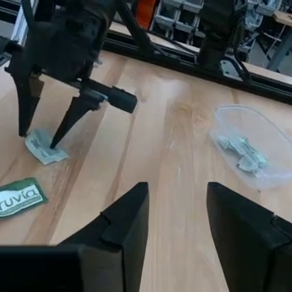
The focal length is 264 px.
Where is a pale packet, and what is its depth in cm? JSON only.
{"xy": [45, 150], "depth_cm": 31.2}
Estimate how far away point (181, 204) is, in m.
0.308
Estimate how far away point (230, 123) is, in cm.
46.9
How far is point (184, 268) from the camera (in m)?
0.253
